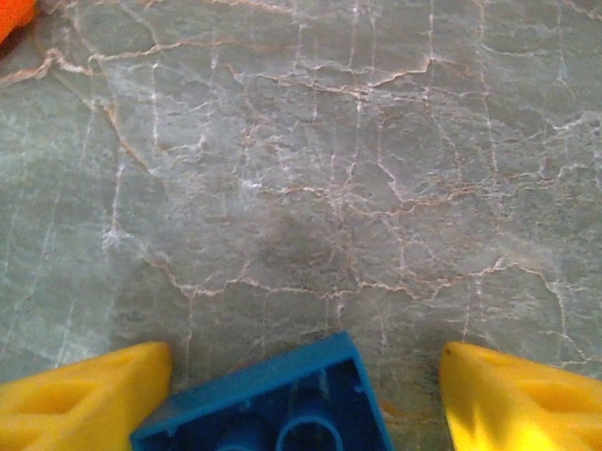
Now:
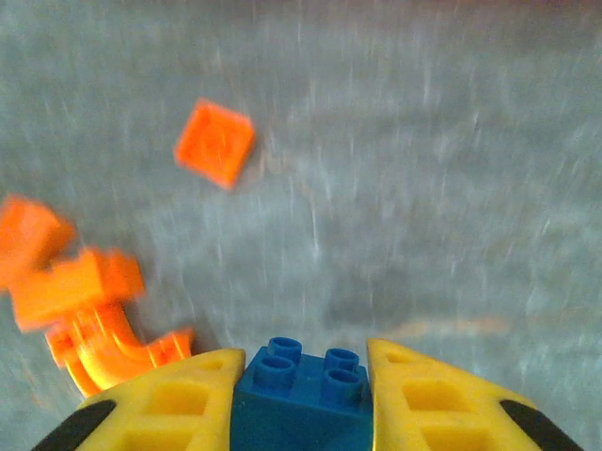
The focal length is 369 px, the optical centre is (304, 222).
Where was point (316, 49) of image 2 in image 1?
out of view
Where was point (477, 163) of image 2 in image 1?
[414, 134]
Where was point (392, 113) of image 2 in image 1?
[295, 19]
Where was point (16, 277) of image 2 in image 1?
out of view
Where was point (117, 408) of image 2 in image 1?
on the gripper
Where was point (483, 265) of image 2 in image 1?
[389, 307]
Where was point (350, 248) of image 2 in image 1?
[172, 239]
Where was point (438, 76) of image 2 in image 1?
out of view
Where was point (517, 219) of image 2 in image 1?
[459, 239]
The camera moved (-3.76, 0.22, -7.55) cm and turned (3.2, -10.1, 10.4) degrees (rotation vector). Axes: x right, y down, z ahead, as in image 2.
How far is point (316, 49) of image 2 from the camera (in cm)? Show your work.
Match in image 1: out of view, so can't triangulate
Depth ≈ 19.5 cm
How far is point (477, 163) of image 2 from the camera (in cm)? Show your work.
Match in image 1: (414, 134)
Lens distortion: small
Without the rotation = (414, 134) rotated by (-3.2, 10.1, -10.4) degrees = (470, 125)
Parallax in y = 125 − 163 = -38 px
Pixels from centre = 125 − 222 = -97 px
Depth = (focal length × move down − pixels from centre × move ahead) ÷ parallax = (369 × 0.22 − (-97) × (-7.55)) ÷ (-38) = (81.18 − 732.35) ÷ (-38) = -651.17 ÷ (-38) = 17.1 cm
